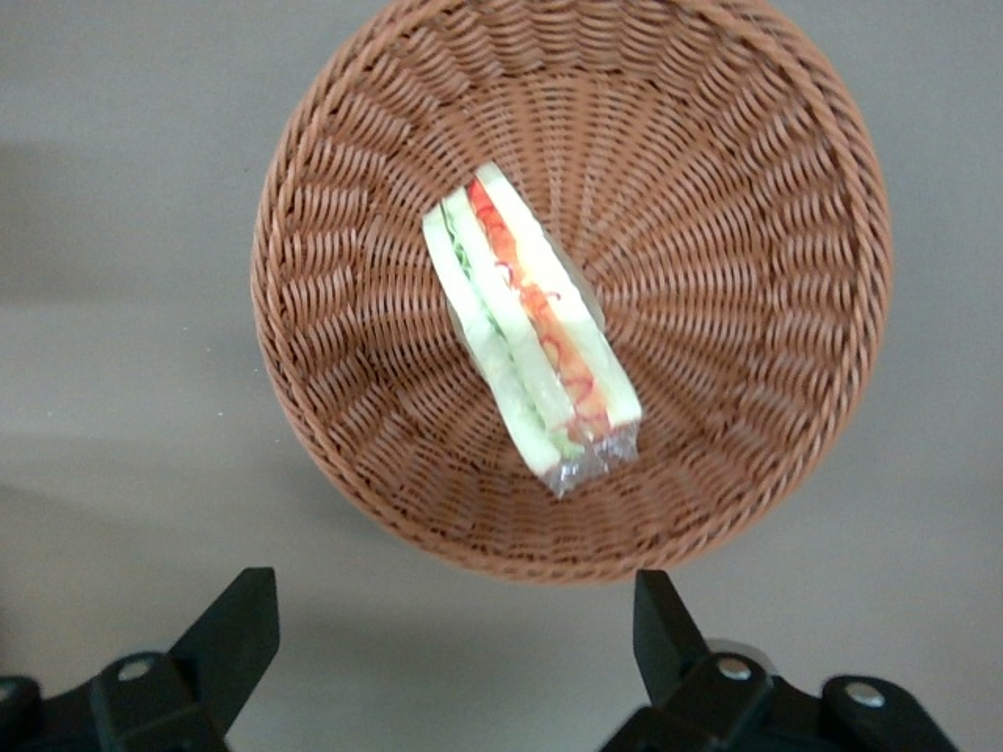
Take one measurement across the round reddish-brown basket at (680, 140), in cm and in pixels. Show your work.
True size ≈ 28.9 cm
Edges: (253, 291), (887, 291)
Apparent size = 887 - 253 = 634 px
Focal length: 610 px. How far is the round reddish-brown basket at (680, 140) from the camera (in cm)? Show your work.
Distance from the camera = focal length × true size / apparent size = 610 × 28.9 / 634 = 27.8 cm
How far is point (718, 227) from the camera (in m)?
0.305
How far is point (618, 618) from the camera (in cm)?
38.2
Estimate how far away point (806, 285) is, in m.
0.296
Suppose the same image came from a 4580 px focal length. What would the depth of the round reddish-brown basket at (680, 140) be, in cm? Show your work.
Distance from the camera = focal length × true size / apparent size = 4580 × 28.9 / 634 = 208.8 cm
